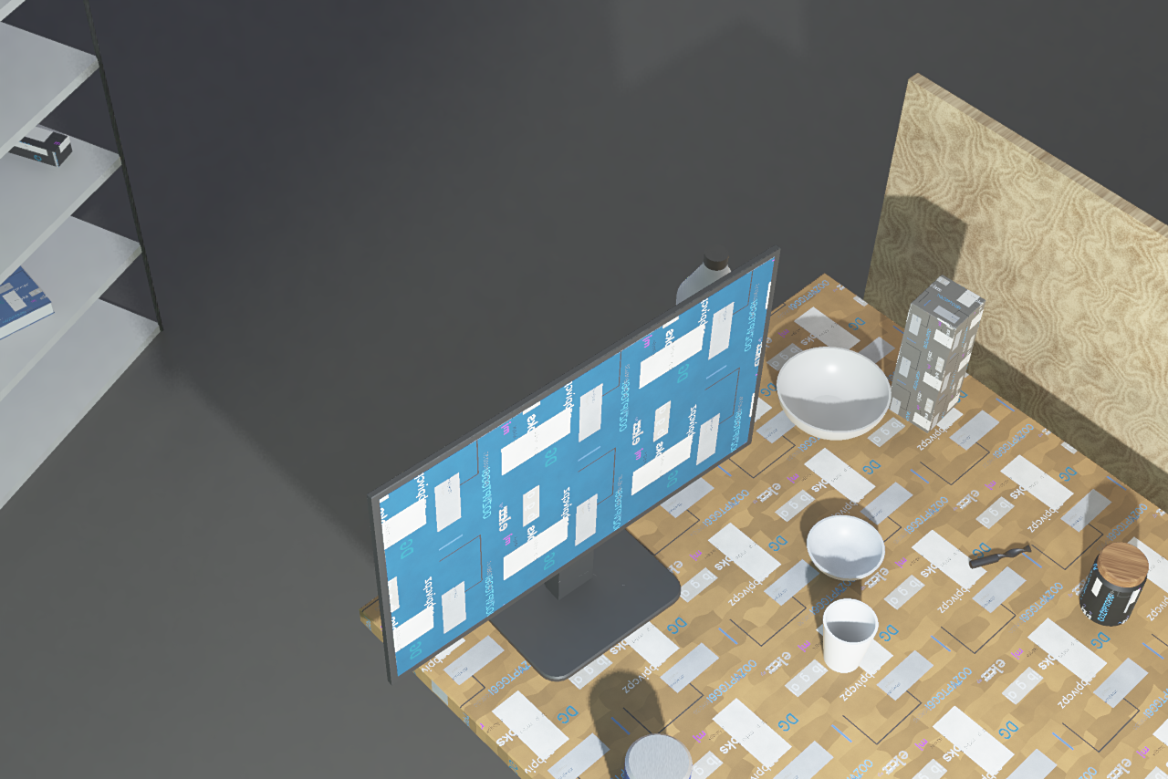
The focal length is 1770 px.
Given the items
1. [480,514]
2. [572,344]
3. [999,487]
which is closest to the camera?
[480,514]

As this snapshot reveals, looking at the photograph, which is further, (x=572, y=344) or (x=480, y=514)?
(x=572, y=344)

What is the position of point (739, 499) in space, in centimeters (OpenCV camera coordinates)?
(20.3, 14.4, 231.2)

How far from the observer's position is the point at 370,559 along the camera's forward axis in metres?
3.106

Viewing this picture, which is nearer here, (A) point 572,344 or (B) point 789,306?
(B) point 789,306

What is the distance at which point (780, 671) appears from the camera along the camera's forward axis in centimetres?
214.1

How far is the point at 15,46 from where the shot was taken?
2960 mm

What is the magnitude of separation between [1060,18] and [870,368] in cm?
208.9

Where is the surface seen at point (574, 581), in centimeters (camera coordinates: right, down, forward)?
(-1.2, 23.7, 218.6)

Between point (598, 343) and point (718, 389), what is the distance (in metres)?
1.358

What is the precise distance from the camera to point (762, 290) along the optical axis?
2.030 metres

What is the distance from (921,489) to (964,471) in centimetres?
7.0

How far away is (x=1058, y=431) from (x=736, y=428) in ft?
2.097

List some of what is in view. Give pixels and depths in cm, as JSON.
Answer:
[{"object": "jar", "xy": [1114, 584], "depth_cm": 213.0}, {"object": "bowl", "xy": [833, 392], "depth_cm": 243.1}]

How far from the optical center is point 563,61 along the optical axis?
4.024m

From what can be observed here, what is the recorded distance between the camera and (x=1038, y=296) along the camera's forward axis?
2.478 metres

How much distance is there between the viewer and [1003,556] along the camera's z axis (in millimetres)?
2251

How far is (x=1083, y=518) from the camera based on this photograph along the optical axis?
230.5cm
